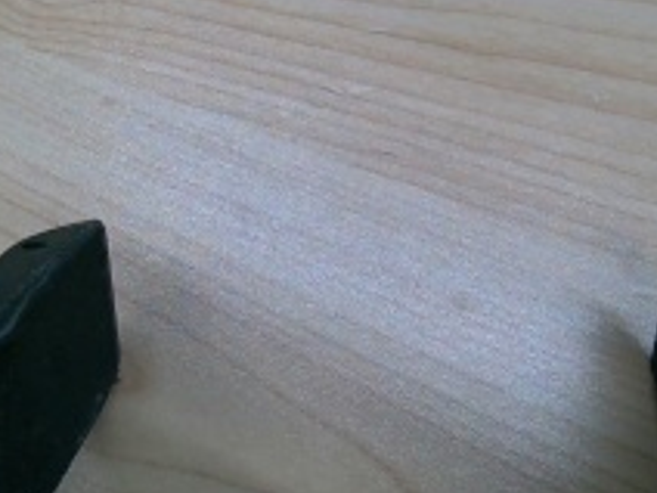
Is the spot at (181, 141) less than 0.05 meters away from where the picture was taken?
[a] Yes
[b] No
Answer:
b
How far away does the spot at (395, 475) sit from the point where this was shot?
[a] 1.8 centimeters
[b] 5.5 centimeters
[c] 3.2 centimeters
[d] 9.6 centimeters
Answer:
d
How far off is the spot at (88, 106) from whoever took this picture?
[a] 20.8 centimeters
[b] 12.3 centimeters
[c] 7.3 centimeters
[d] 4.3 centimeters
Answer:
b
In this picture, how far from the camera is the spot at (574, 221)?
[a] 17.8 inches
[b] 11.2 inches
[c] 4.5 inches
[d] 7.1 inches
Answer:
c
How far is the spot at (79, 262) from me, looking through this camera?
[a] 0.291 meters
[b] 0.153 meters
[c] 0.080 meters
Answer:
c
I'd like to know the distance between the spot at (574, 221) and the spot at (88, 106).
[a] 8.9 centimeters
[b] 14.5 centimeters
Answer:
a
